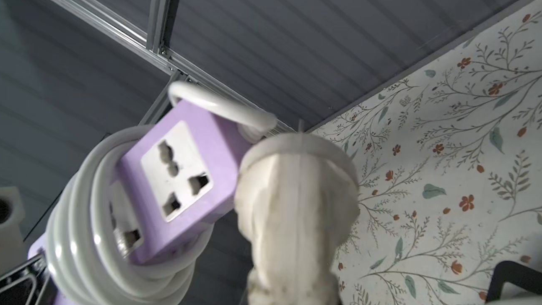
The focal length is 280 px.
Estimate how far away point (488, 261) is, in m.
0.246
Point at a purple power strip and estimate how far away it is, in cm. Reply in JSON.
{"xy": [221, 145], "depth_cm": 12.0}
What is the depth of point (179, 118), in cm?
12.8
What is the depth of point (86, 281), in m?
0.118
